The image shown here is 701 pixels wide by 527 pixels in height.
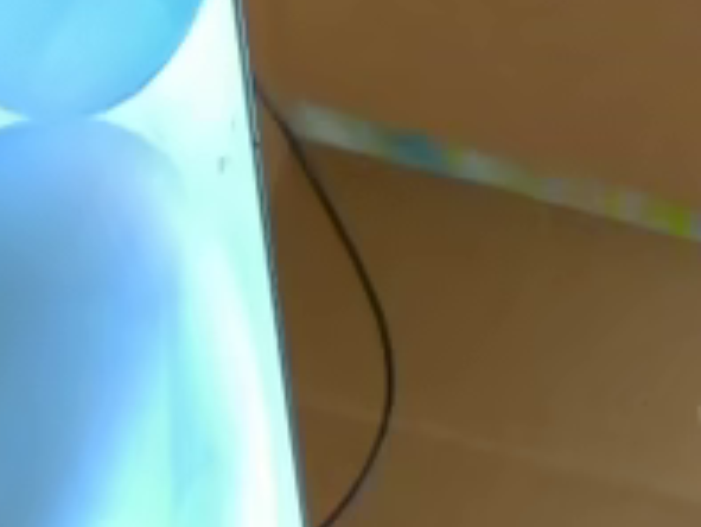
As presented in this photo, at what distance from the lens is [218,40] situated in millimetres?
105

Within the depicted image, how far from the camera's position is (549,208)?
1003 mm

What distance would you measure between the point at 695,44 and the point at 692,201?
281mm

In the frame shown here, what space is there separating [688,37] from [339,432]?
46.0 centimetres

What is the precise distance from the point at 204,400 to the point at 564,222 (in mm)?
915

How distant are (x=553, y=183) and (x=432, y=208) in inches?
4.29

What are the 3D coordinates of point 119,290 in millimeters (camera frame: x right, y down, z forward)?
(-17, 2, 90)

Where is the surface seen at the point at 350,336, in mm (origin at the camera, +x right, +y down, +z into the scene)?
(3, 59, 982)

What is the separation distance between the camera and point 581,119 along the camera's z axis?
81.7cm

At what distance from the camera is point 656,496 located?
0.957 meters

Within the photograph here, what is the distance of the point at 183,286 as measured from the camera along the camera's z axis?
101mm

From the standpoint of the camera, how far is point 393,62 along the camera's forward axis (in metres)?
0.802

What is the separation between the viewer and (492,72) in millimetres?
780

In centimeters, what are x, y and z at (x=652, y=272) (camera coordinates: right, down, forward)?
(26.4, 0.9, 99.2)

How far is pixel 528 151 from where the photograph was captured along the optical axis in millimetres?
910

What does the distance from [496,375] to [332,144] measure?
0.241 meters

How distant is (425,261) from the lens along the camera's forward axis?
0.994 metres

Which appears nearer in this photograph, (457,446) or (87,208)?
(87,208)

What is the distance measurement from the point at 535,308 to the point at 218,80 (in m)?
0.897
